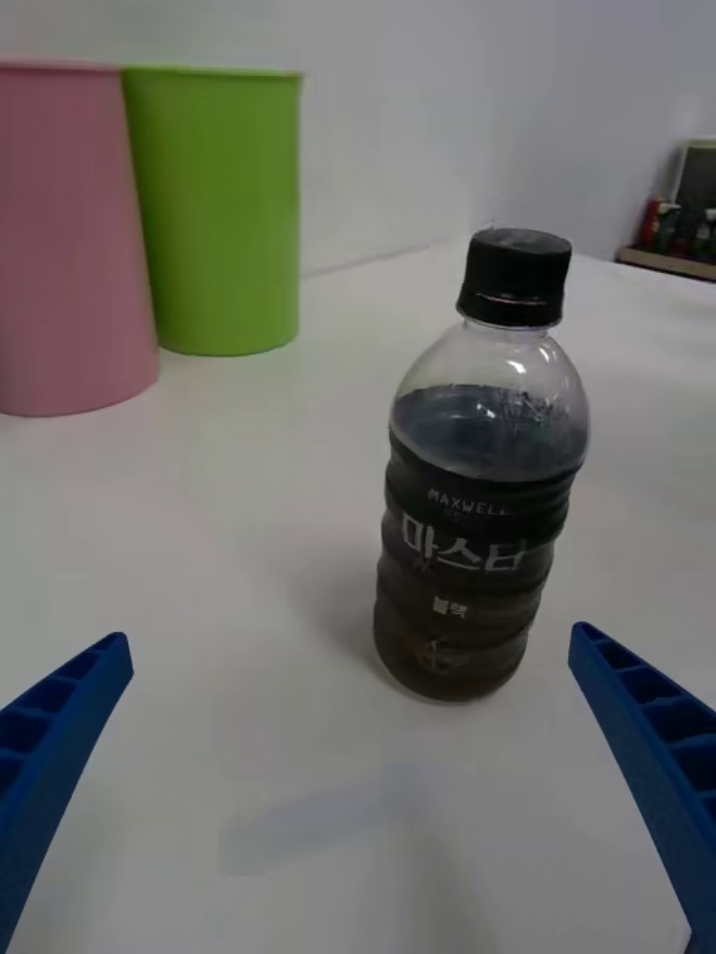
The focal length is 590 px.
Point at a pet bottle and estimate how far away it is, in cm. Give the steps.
Pixel: (481, 507)
Opposite edges: (390, 457), (576, 472)
Size in the image = sqrt((576 - 390)**2 + (472 - 457)**2) = 187 px
Real size ~ 6.2 cm
Depth = focal length * real size / size in the image = 590 * 6.2 / 187 = 19.6 cm
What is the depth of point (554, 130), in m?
1.011
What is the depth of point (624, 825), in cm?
21.2
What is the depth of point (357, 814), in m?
0.212
